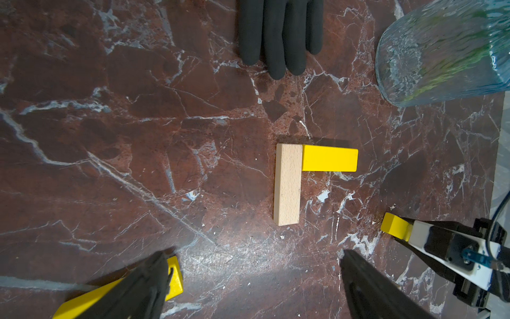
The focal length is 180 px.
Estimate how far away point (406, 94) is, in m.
0.253
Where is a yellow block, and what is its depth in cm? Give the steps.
Pixel: (323, 158)
Opposite edges: (329, 170), (330, 147)
Size in pixels = √((330 - 329)² + (170 - 147)²) = 23 px
Real size ≈ 2.9 cm
Depth = focal length × real size / size in pixels = 180 × 2.9 / 23 = 22.7 cm
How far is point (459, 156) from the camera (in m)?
0.385
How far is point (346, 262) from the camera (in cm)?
9.0
